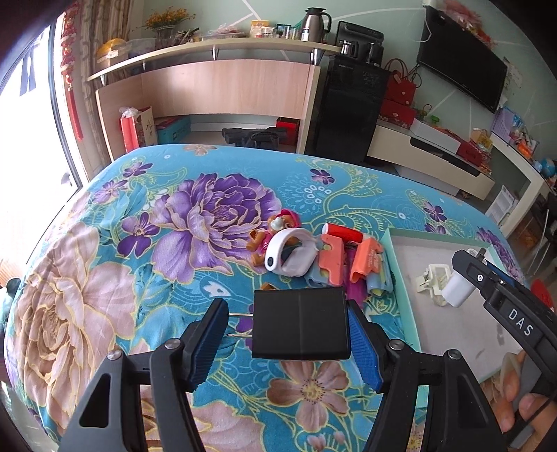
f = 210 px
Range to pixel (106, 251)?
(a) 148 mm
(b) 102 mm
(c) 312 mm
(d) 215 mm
(d)

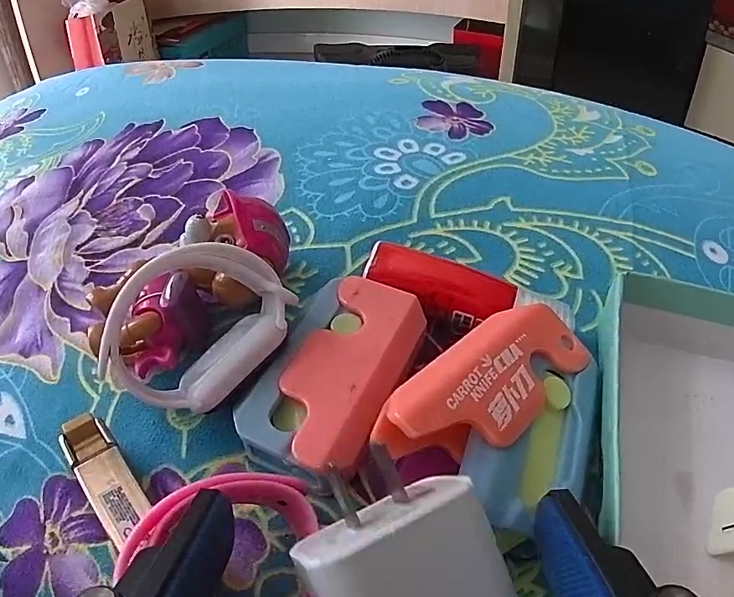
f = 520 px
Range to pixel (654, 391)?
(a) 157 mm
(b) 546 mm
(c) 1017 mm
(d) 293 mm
(a)

